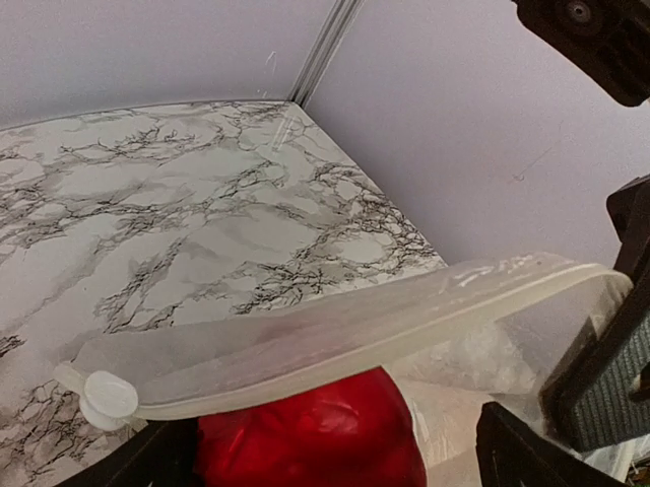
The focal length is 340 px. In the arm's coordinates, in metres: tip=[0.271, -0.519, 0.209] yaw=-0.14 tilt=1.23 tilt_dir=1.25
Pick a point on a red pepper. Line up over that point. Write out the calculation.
Red pepper: pixel (341, 433)
Spot straight below the gripper: (334, 428)
Offset right in the image: about -0.004 m
Offset up in the image: about -0.005 m
Image right, in the arm's axes = (cos(yaw), sin(yaw)) = (cos(-0.14), sin(-0.14)) = (0.990, -0.140)
Image up, in the arm's axes = (-sin(yaw), cos(yaw)) = (0.140, 0.990)
Move = offset right * image right + offset up * image up = -0.004 * (0.990, -0.140) + (-0.005) * (0.140, 0.990) = (-0.005, -0.004) m
Target = tip + move = (0.271, -0.519) + (-0.005, -0.004) = (0.266, -0.523) m
Distance to move = sqrt((-0.005)^2 + (-0.004)^2) = 0.006 m
Lined up before the move (within 0.02 m)? 0.006 < 0.02, so yes
